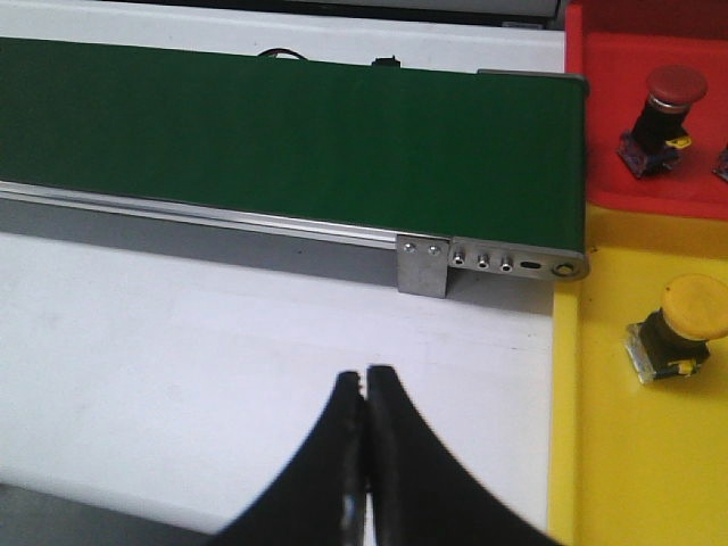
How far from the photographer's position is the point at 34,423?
1.206ft

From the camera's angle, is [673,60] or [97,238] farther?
[673,60]

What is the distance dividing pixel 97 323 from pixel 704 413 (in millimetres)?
402

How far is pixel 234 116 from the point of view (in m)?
0.407

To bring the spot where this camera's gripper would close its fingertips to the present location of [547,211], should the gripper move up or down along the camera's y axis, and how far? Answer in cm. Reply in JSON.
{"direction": "up", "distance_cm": 6.2}

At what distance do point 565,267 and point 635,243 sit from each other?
0.322ft

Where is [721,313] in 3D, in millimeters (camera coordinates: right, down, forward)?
(184, 27, 288)

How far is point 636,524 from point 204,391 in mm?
266

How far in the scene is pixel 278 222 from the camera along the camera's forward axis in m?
0.358

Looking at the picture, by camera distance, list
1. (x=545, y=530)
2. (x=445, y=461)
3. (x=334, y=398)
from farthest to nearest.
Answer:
(x=545, y=530), (x=334, y=398), (x=445, y=461)

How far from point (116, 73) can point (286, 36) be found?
0.619 ft

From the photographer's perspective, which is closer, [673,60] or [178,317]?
[178,317]

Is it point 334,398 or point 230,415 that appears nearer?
point 334,398

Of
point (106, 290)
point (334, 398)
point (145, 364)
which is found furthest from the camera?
point (106, 290)

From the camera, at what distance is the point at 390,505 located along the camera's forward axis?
2.79 inches

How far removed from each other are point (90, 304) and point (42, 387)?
6.5 cm

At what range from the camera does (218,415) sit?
36.1 cm

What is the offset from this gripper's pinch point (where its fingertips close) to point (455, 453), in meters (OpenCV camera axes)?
(0.054, 0.084, 0.221)

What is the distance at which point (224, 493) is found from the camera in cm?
33.5

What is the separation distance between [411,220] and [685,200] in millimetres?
221

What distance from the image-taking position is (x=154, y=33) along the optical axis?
1.927 ft

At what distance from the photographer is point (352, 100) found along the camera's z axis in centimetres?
40.7

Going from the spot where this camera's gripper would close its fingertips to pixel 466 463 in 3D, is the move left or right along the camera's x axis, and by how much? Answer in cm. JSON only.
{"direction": "right", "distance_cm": 6.0}

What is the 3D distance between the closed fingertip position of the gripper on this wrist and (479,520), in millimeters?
53

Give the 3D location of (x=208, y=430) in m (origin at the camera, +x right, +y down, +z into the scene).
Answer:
(-0.096, 0.108, 0.356)

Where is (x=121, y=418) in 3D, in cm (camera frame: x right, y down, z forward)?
(-15.5, 10.2, 36.5)

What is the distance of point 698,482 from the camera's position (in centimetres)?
31.5
